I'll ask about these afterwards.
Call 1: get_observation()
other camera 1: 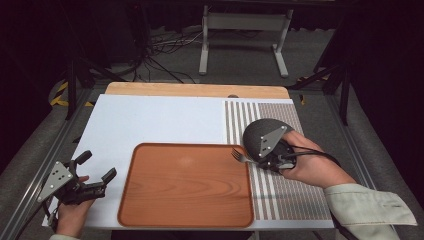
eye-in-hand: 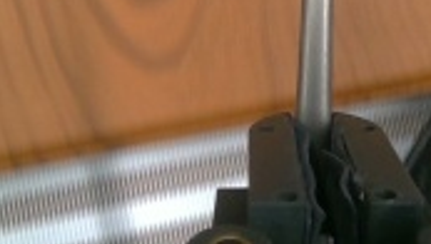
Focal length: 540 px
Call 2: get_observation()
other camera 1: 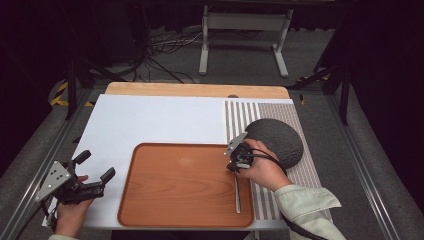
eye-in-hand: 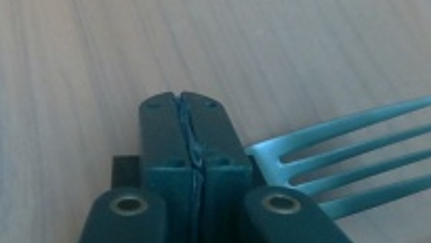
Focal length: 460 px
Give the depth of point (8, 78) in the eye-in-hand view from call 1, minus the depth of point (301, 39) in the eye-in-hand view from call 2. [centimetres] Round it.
7 centimeters
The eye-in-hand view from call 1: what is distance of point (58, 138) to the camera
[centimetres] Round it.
20 centimeters
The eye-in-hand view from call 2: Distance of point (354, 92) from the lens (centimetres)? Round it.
13 centimeters
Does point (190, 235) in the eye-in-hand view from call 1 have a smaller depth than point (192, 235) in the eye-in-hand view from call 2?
no
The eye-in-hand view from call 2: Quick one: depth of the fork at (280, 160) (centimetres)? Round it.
13 centimeters
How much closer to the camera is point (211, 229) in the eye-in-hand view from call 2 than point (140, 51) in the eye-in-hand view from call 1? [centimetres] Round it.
13 centimeters
